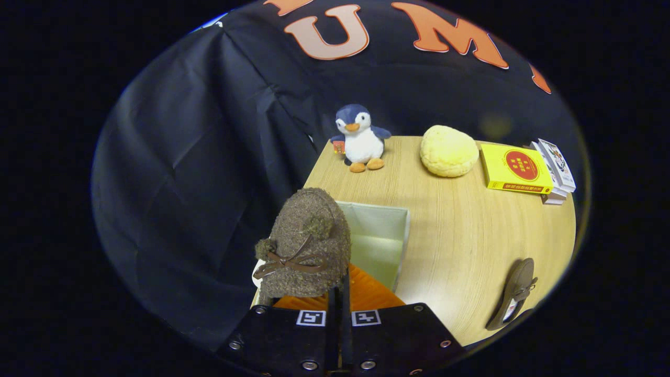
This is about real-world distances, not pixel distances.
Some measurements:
Between the spot at pixel (275, 285) and the spot at pixel (432, 161), the distance is 439 mm.
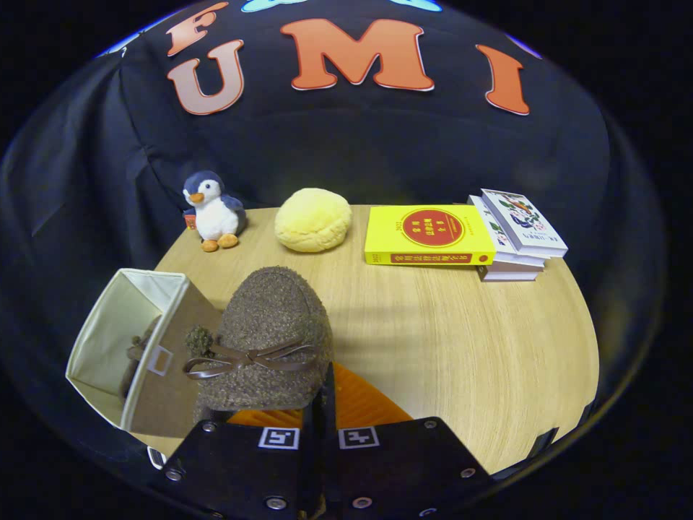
Between the spot at pixel (341, 167) and the spot at pixel (386, 185), the distance is 142 mm.
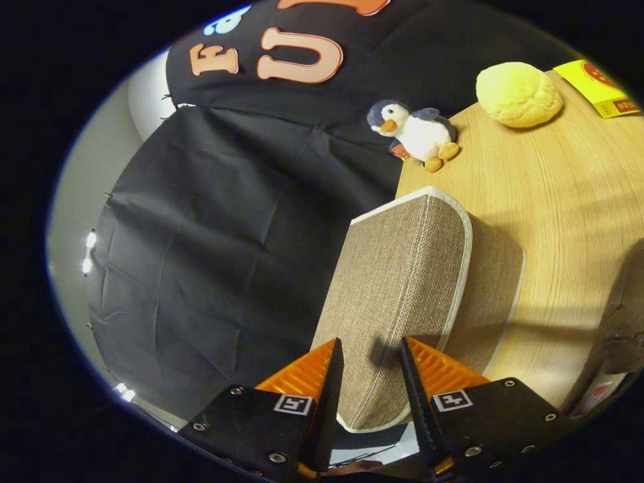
Between the spot at pixel (398, 289) and the spot at pixel (376, 333), the distance is 44 mm.
